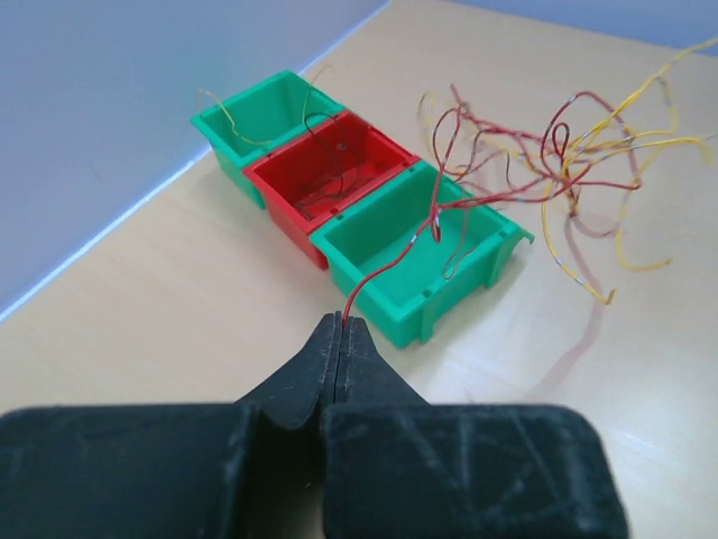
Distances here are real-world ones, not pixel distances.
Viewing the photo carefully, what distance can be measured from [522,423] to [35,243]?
0.566m

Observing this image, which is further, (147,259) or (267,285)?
(147,259)

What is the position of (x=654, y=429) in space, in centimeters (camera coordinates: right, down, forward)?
(23.3, 12.2, 34.6)

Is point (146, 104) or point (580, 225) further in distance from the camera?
point (146, 104)

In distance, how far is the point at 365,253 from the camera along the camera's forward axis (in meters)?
0.450

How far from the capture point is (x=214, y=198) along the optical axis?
1.781 ft

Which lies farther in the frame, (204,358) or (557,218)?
(557,218)

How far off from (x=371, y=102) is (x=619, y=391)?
1.557ft

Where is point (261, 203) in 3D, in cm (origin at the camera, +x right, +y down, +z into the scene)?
(-11.6, -8.3, 50.7)

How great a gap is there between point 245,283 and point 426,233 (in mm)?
202

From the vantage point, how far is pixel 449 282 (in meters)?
0.351

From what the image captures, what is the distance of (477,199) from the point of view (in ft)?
1.445

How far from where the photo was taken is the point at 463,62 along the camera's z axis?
660 millimetres

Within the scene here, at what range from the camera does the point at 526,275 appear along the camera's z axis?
43.8 cm

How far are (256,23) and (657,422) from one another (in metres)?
0.637

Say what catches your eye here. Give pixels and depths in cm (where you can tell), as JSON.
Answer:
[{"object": "red bin", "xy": [331, 168], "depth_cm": 51.8}, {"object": "red cable", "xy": [385, 266]}]

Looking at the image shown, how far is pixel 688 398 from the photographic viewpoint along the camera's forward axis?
14.04 inches

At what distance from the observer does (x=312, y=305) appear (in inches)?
17.36
